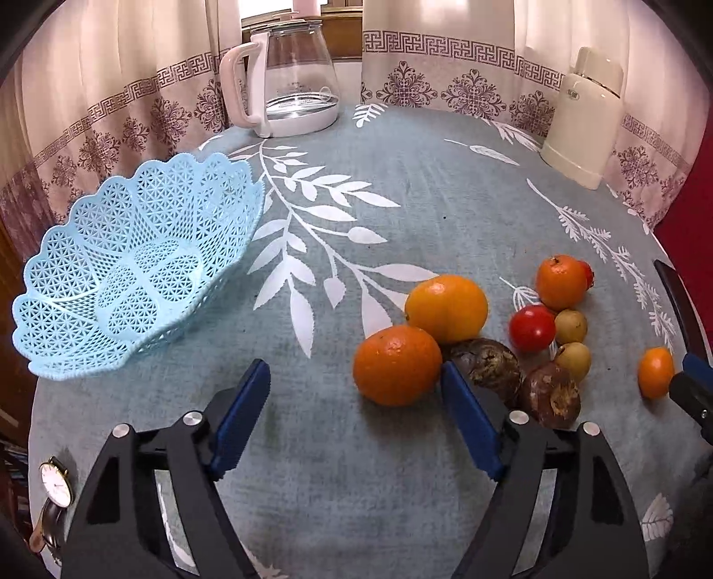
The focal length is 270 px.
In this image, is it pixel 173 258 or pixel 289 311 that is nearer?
pixel 289 311

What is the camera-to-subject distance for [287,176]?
0.261m

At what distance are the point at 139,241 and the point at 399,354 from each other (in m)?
0.237

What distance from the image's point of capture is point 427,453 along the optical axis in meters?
0.107

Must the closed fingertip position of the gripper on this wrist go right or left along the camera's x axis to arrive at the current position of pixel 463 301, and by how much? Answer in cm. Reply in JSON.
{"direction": "right", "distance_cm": 5.5}

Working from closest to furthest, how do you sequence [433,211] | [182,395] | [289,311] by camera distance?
[182,395] → [289,311] → [433,211]

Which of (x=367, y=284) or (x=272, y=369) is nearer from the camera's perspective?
(x=272, y=369)

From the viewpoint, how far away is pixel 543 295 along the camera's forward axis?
0.510 ft

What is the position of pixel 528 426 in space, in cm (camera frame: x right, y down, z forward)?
(5.2, 4.0, 6.3)

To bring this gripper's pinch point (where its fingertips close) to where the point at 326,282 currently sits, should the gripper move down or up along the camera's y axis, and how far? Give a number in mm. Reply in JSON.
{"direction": "up", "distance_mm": 41}

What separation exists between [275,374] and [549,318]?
156 mm

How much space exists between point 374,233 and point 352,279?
4.9 cm

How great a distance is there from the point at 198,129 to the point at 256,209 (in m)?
0.551

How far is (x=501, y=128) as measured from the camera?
40.2 centimetres

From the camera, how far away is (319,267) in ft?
0.600

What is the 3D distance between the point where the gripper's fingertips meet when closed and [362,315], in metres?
0.036

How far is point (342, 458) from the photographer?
107mm

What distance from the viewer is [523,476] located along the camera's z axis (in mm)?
46

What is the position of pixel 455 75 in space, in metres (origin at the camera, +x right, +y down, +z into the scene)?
(0.217, -0.463, 0.419)

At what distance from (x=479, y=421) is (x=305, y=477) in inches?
3.10

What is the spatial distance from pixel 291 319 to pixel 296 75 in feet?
1.280

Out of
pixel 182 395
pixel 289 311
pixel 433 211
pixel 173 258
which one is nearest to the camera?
pixel 182 395

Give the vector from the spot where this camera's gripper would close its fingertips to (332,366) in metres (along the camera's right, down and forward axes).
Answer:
(-0.011, 0.004, 0.008)

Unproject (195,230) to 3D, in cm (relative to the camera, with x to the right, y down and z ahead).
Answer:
(-13.3, -5.1, 20.0)

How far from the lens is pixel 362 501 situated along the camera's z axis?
0.094m

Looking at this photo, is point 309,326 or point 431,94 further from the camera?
point 431,94

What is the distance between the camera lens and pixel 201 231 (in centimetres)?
19.8
